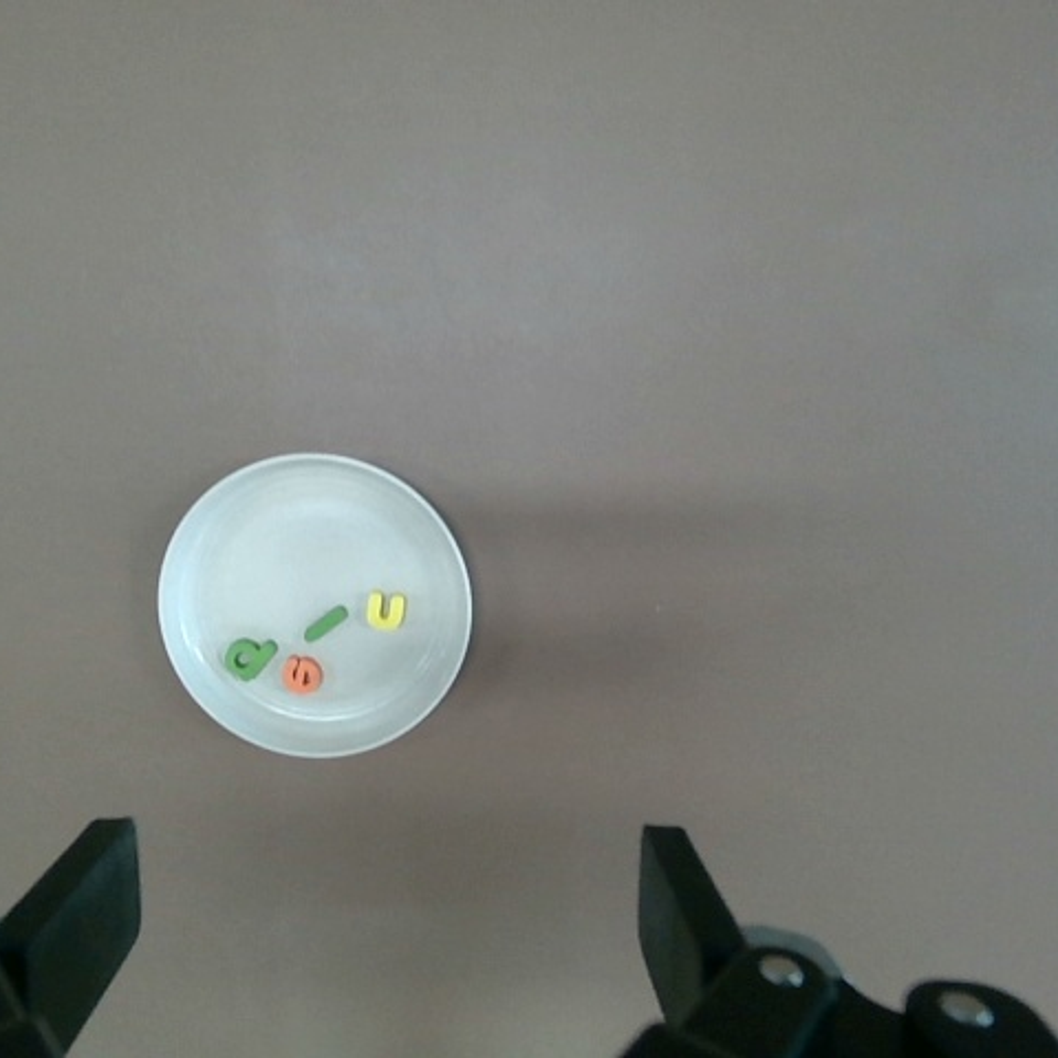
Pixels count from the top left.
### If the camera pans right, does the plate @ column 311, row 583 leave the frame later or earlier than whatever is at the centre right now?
earlier

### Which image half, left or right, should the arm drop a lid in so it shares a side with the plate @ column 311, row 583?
left

